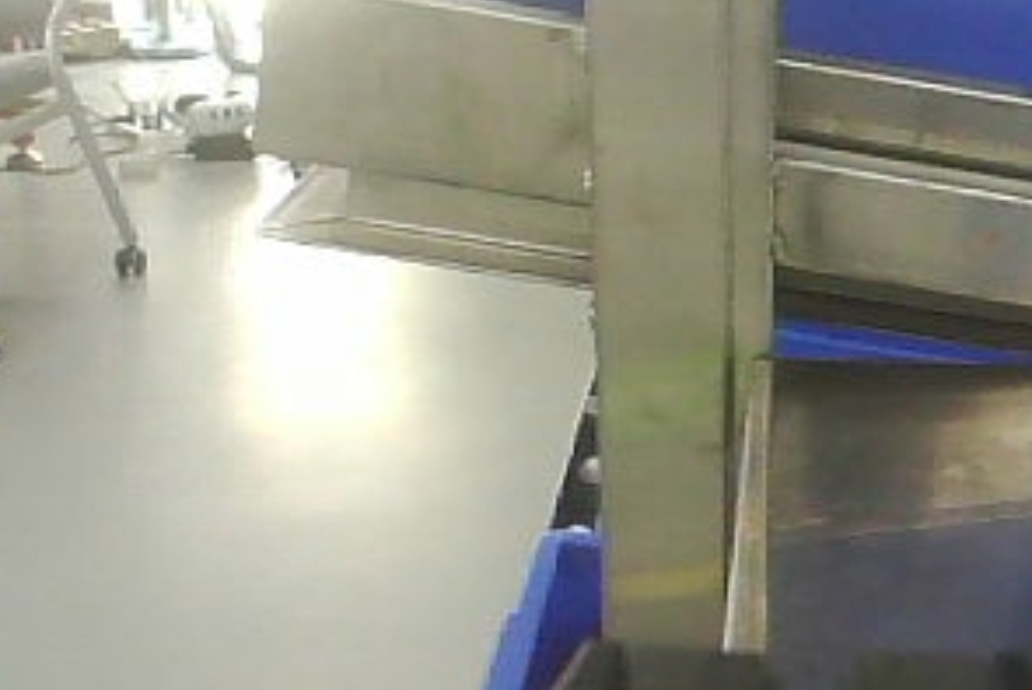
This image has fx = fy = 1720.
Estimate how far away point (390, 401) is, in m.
2.558
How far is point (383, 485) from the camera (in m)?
2.284
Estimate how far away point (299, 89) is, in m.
0.640
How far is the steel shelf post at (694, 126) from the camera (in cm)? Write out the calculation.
Actual size ≈ 6.3 cm
Edge pixels: (592, 126), (774, 126)
Size in pixels = 774 − 592 = 182 px
Depth = focal length × actual size ÷ size in pixels = 1720 × 6.3 ÷ 182 = 59.5 cm
